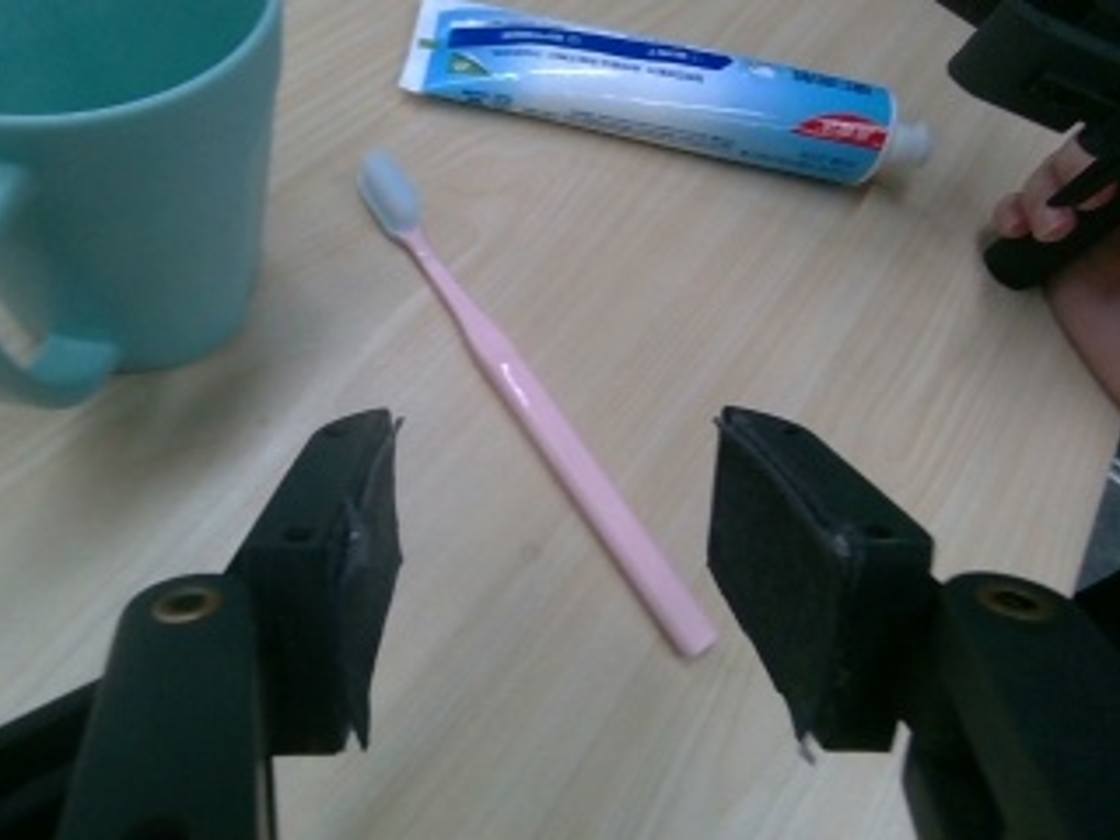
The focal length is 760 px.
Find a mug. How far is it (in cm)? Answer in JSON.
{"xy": [64, 117], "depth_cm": 12.5}
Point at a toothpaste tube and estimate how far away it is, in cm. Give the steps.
Location: (736, 110)
Edge pixels: (411, 43), (930, 147)
Apparent size = sqrt((930 - 411)^2 + (147 - 43)^2) = 529 px
Real size ≈ 20.8 cm
Distance = focal length * real size / apparent size = 760 * 20.8 / 529 = 29.9 cm
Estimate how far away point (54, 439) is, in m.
0.20
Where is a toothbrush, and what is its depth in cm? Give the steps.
Location: (386, 190)
Edge pixels: (364, 157), (701, 652)
Apparent size = sqrt((701 - 364)^2 + (652 - 157)^2) = 599 px
Real size ≈ 18.9 cm
Distance = focal length * real size / apparent size = 760 * 18.9 / 599 = 24.0 cm
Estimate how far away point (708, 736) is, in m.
0.20
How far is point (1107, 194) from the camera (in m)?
0.26
